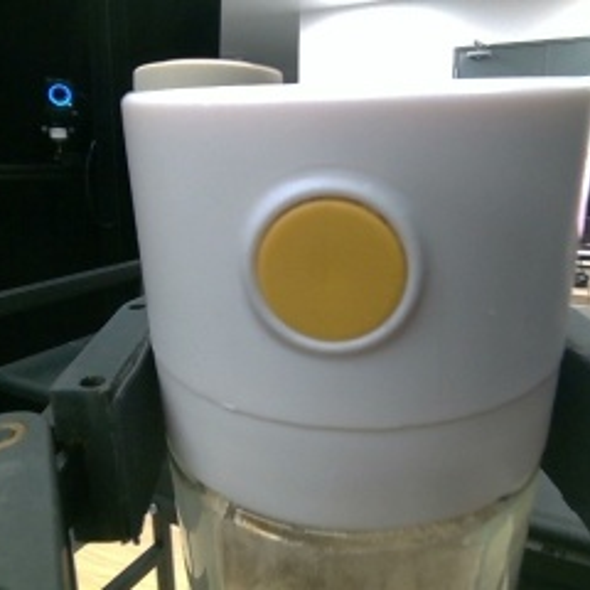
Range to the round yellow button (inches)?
Roughly 2.2 inches.

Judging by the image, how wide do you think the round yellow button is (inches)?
Roughly 0.6 inches.

